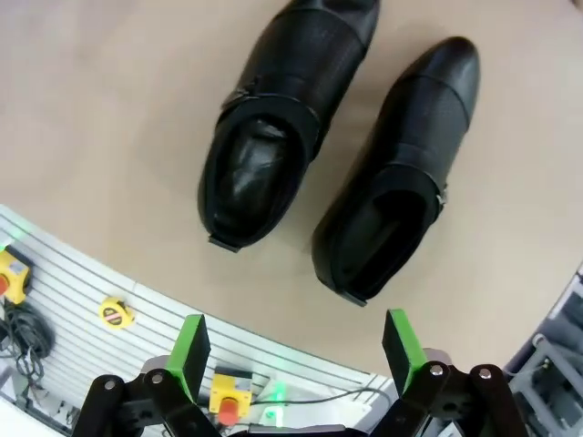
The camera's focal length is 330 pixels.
depth of the spot at x=559, y=363 relative to the spot at x=235, y=37, how much more
(A) 1082 millimetres
(B) 598 millimetres
(A) 1082 millimetres
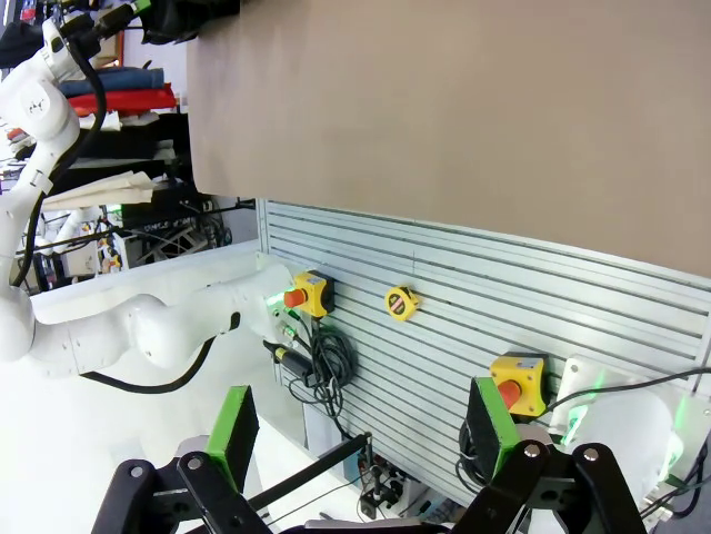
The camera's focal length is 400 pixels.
depth of the spot at x=211, y=97 relative to the spot at x=658, y=219, how much more
(A) 332 millimetres
(B) 135 millimetres
(C) 211 millimetres
(D) 522 millimetres
(D) 522 millimetres
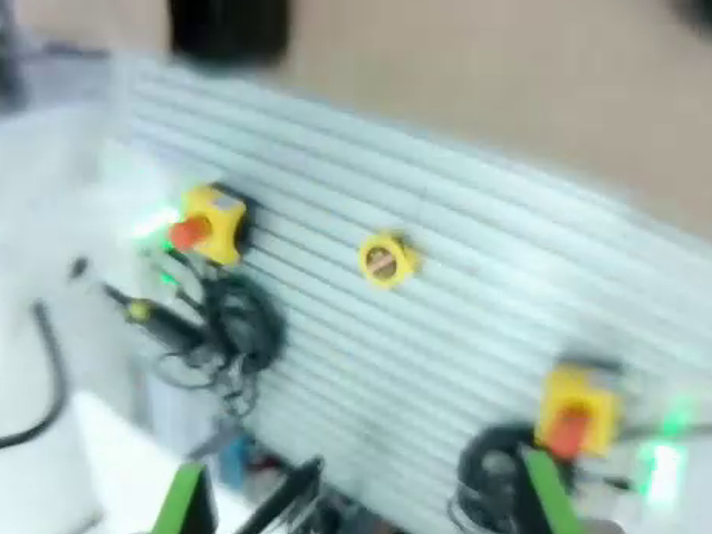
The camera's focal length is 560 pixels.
depth of the spot at x=307, y=520 relative to the spot at x=400, y=297, how much more
(A) 27 millimetres
(B) 158 millimetres
(C) 87 millimetres
(D) 48 millimetres
(B) 158 millimetres
